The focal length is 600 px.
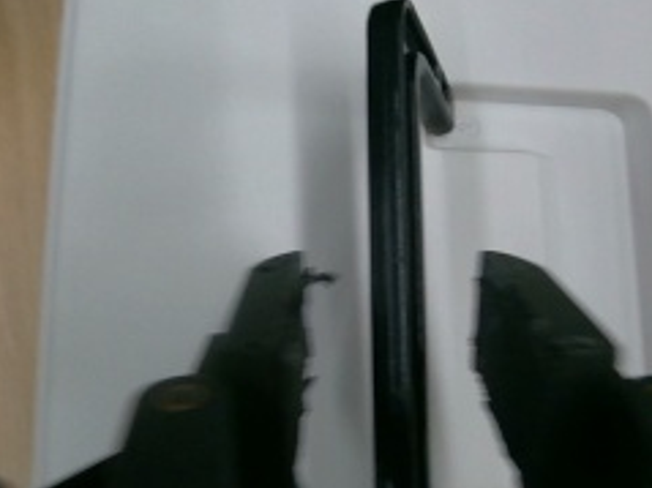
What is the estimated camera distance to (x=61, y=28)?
29.1cm

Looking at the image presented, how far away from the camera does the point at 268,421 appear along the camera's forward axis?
0.254 ft

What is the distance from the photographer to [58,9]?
293 millimetres

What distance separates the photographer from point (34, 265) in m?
0.266

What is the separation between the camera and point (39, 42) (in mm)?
288

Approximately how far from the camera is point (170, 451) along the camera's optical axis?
6.2 cm

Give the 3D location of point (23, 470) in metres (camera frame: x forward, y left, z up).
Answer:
(0.249, 0.128, -0.096)

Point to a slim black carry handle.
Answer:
[394,148]

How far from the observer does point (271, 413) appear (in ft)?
0.253

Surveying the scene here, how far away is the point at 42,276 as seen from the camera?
0.266m

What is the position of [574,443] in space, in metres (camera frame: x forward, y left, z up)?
(0.075, -0.032, -0.026)
